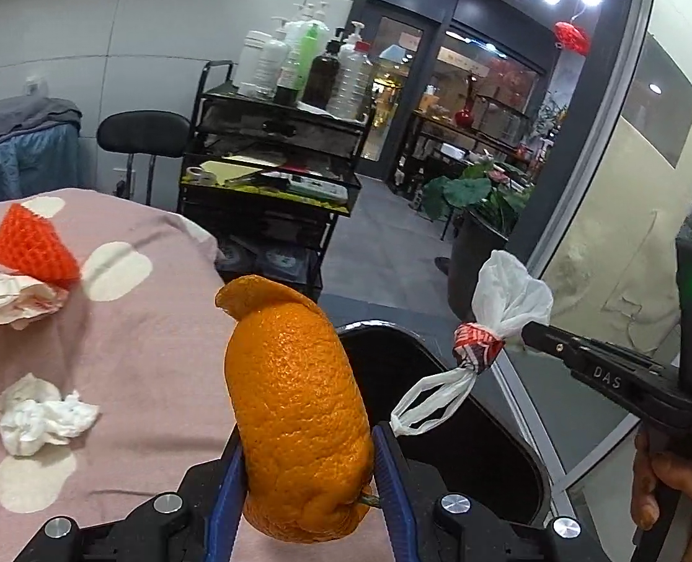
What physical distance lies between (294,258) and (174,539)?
82.1 centimetres

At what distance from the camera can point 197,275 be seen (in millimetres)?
331

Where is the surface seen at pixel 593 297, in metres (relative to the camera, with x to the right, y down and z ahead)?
(1.272, 0.037, 1.658)

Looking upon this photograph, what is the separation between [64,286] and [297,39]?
0.76 meters

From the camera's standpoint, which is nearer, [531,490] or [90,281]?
[90,281]

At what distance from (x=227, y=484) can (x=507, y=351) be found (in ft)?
5.87

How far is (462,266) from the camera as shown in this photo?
84.40 inches

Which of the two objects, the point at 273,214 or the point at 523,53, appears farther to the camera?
the point at 523,53

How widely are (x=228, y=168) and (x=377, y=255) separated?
199.4 centimetres

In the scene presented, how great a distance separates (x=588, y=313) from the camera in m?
1.71

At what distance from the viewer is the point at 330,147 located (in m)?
0.75

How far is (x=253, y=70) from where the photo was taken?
0.77 m

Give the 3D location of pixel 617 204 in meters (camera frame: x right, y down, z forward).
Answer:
(1.212, -0.387, 1.369)

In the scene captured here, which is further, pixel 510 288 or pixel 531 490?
pixel 531 490

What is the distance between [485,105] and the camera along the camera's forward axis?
3977 millimetres

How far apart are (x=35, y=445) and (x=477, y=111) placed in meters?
4.73

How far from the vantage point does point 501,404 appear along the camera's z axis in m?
1.45

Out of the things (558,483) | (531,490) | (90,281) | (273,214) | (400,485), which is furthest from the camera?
(558,483)

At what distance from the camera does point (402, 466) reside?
9.0 cm

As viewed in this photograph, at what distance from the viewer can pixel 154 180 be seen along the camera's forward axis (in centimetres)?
111.2

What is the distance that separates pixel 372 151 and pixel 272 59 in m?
3.81

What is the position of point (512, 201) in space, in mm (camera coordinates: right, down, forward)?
(989, -495, 2093)

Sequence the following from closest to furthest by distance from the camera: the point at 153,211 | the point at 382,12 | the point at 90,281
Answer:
the point at 90,281, the point at 153,211, the point at 382,12
